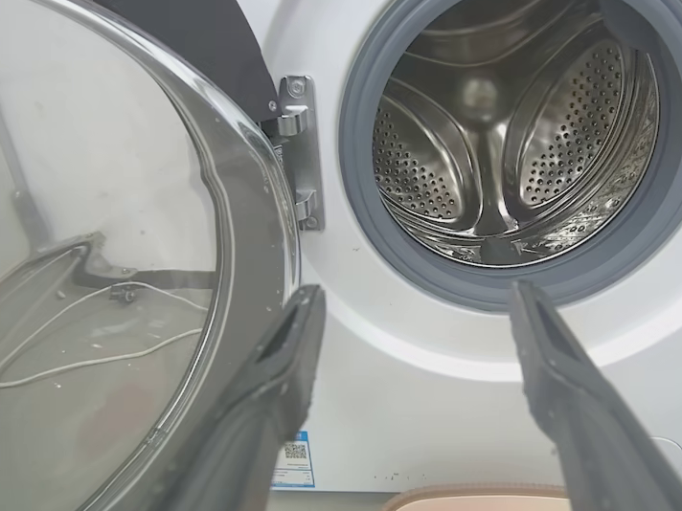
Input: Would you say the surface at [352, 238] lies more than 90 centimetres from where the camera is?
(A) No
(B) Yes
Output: (A) No
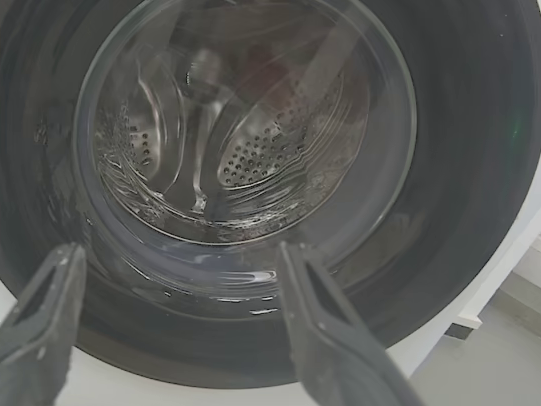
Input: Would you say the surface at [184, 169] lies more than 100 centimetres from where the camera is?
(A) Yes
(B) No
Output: (B) No
